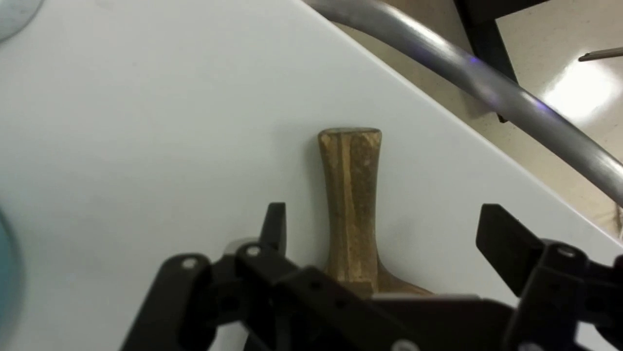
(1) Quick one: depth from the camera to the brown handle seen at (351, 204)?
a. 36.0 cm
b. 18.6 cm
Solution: b.
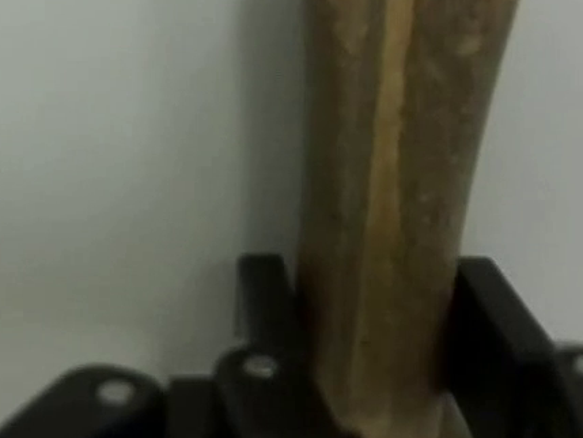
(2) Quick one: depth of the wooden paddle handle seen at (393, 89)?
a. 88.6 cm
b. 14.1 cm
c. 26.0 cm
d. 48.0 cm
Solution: b.
